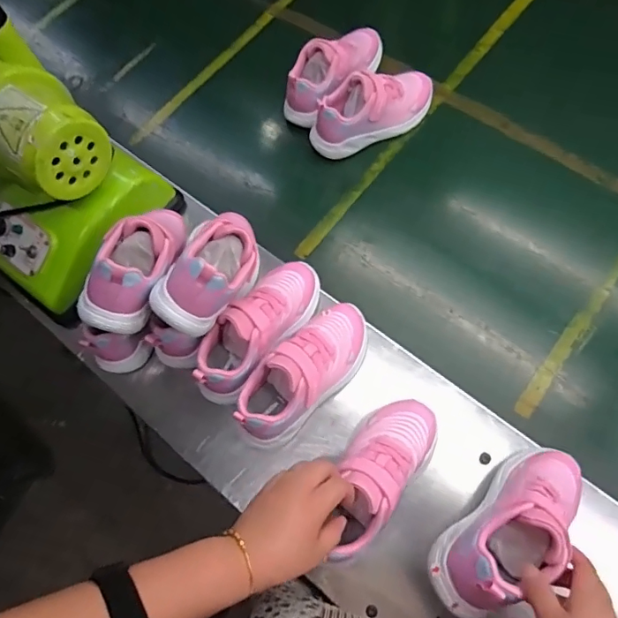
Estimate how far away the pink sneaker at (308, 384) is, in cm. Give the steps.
Edge pixels: (362, 314), (244, 433)
Actual size across the view ≈ 18.9 cm
Apparent size = √((362 − 244)² + (433 − 314)²) = 168 px
Focal length ≈ 490 px
Depth = focal length × actual size / apparent size = 490 × 18.9 / 168 = 55.1 cm
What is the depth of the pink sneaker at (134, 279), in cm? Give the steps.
Edge pixels: (159, 209), (101, 330)
Actual size across the view ≈ 14.7 cm
Apparent size = √((159 − 101)² + (330 − 209)²) = 134 px
Depth = focal length × actual size / apparent size = 490 × 14.7 / 134 = 53.8 cm
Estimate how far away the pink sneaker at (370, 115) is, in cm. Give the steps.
Edge pixels: (309, 134), (433, 83)
Actual size across the view ≈ 19.5 cm
Apparent size = √((433 − 309)² + (134 − 83)²) = 134 px
Depth = focal length × actual size / apparent size = 490 × 19.5 / 134 = 71.3 cm
